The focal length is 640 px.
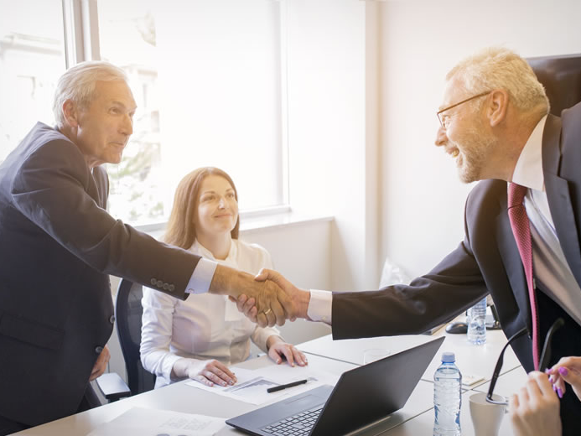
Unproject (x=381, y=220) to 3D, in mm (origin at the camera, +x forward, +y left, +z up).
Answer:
(4508, -644, -15)

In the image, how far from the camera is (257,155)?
4640mm

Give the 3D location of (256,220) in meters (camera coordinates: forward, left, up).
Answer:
(4.49, 0.24, -0.01)

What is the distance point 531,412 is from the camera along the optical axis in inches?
45.3

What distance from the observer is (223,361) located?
2535 mm

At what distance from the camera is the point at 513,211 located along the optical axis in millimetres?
1672

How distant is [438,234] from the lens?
13.8 feet

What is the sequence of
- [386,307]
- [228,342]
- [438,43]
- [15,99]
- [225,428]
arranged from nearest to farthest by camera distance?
[225,428]
[386,307]
[228,342]
[15,99]
[438,43]

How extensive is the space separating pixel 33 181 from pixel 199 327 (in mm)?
964

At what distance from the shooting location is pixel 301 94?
184 inches

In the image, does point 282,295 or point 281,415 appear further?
point 282,295

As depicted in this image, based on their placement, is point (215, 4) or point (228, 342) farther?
point (215, 4)

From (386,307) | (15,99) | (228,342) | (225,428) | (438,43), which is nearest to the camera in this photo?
(225,428)

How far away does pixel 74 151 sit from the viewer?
1.86 meters

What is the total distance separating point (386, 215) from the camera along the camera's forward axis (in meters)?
4.47

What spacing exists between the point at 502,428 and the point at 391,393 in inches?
11.0

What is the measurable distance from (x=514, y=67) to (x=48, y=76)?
2.46 metres

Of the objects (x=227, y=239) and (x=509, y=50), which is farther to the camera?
(x=227, y=239)

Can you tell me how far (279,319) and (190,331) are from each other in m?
0.51

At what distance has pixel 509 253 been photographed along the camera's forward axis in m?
1.71

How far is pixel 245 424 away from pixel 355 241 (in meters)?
2.96

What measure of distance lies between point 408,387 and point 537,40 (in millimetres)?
2677

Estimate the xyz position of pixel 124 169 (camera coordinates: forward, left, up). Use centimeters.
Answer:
(372, 97, 28)
